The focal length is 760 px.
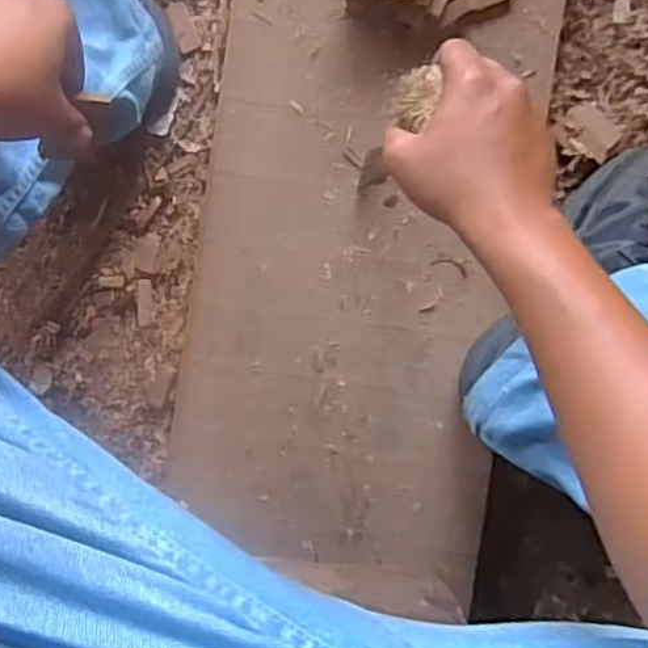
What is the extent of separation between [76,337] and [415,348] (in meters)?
0.311

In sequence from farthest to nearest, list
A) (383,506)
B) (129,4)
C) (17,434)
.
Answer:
(383,506), (129,4), (17,434)

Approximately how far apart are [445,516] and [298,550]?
13.1 centimetres

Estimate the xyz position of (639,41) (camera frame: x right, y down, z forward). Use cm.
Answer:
(27.2, -25.7, 72.5)

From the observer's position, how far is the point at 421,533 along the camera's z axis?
73.0cm

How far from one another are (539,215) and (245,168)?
28.7cm

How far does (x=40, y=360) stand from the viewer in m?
0.707

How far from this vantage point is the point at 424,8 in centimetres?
63.3

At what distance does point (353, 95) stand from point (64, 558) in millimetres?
478

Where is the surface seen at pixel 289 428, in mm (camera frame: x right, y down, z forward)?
(-37, 88, 698)

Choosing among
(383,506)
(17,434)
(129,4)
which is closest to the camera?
(17,434)

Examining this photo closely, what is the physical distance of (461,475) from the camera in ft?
2.376

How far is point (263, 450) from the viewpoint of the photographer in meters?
0.698

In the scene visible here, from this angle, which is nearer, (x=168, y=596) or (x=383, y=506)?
(x=168, y=596)

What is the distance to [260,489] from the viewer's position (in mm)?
701

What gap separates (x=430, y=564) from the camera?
0.734 m

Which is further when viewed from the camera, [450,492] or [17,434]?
[450,492]

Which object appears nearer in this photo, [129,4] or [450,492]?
[129,4]

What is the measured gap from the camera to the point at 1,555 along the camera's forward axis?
0.301 metres

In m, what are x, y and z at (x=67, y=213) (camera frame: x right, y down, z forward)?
(-0.247, -0.106, 0.690)

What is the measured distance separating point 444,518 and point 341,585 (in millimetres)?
122

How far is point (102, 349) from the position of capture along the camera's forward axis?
2.330ft

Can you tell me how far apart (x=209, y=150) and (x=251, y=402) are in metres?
0.231
